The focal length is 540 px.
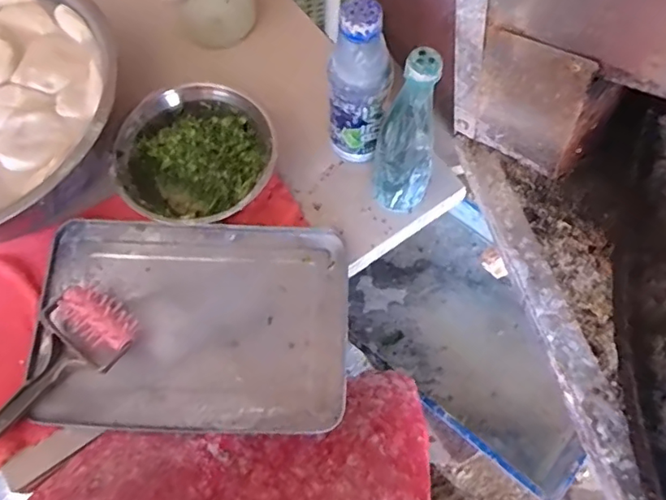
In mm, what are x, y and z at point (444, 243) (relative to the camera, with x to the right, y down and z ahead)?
(196, -12, 939)

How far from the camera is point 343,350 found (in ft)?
1.89

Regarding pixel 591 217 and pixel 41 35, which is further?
pixel 41 35

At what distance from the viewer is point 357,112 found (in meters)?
0.59

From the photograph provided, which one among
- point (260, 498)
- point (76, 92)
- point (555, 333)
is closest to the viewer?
point (555, 333)

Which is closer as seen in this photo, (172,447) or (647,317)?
(647,317)

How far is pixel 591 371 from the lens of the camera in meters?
0.49

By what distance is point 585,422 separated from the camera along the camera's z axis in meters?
0.49

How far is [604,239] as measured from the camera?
52.6cm

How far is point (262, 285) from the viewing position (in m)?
0.62

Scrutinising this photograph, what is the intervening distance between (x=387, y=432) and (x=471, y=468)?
77.8cm

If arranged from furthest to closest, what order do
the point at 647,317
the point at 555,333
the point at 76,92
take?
the point at 76,92 > the point at 555,333 > the point at 647,317

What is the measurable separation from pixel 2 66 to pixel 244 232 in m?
0.34

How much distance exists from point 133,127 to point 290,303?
0.938ft

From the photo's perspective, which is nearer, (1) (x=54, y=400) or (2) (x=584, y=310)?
(2) (x=584, y=310)

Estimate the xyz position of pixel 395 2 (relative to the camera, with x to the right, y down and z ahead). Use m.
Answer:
(0.183, -0.729, 1.575)

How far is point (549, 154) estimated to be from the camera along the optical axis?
526 mm

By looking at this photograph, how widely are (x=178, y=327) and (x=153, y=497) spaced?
0.570 feet

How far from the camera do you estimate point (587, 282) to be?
0.52 m

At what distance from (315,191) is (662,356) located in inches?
16.12

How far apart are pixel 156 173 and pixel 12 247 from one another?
0.19 metres

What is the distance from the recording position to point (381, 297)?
907 mm

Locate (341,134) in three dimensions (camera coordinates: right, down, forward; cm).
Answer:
(1.0, -13.9, 64.6)
